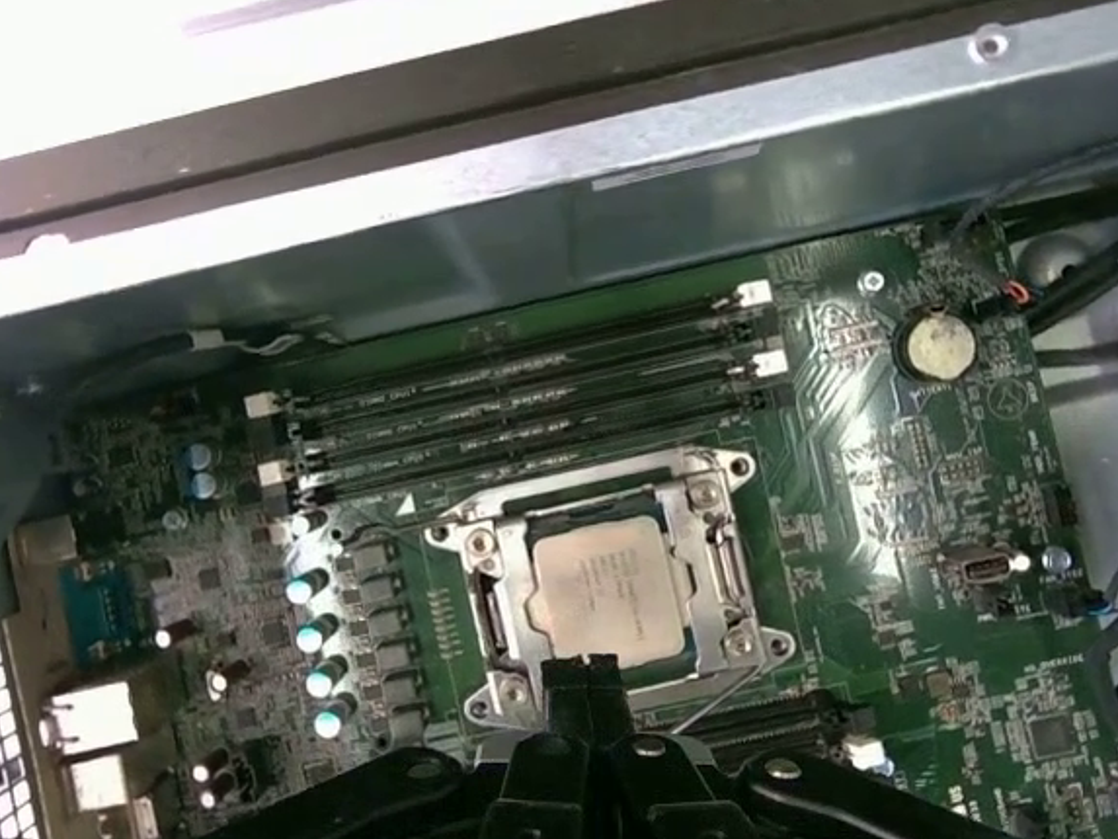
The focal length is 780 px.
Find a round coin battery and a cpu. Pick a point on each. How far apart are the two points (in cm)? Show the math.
Round coin battery: at (935, 342), depth: about 23.0 cm
Cpu: at (598, 586), depth: about 22.9 cm
Gap across the image: about 12.4 cm
Depth gap = 23.0 - 22.9 = 0.1 cm
Straight-line distance = sqrt(gap across the image^2 + depth gap^2) = sqrt(12.4^2 + 0.1^2) = 12.4 cm
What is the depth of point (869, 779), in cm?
10.4
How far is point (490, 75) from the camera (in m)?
0.090
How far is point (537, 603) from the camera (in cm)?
23.1
